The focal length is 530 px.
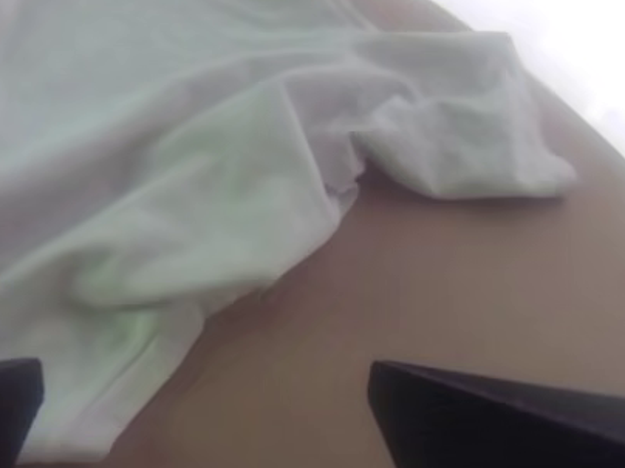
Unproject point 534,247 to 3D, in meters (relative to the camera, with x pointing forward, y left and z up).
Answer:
(0.371, -0.166, -0.010)

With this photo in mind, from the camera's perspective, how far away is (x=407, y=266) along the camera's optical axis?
13.23 inches

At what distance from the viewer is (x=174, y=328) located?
0.908 ft

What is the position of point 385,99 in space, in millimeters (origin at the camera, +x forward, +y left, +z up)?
(358, -53, 92)

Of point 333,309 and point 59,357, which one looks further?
point 333,309

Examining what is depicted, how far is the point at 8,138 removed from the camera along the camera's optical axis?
0.983ft

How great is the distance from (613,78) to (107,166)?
2.105ft

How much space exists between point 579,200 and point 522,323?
0.460ft

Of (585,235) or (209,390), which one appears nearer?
(209,390)

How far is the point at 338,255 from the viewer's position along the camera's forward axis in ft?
1.076

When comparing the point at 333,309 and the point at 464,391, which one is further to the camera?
the point at 333,309

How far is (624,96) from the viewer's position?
616 mm

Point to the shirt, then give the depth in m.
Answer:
[87, 149], 0.295 m

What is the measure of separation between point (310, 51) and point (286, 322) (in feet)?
0.647

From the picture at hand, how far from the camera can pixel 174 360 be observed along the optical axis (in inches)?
10.74

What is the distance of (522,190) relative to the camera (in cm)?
36.8

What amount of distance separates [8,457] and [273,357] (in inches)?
8.55

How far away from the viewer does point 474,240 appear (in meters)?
0.360
